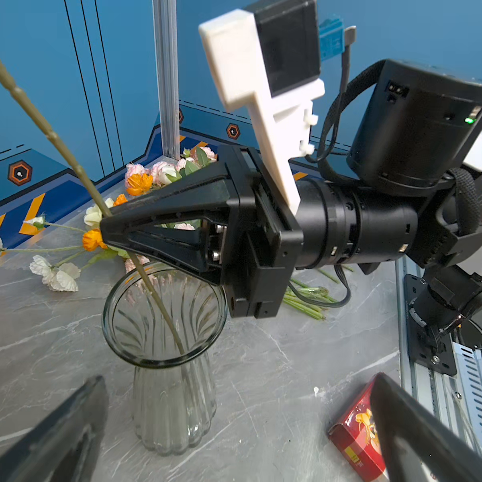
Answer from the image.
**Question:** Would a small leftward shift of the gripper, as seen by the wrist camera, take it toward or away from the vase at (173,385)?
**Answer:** toward

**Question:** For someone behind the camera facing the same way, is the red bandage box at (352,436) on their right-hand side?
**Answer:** yes

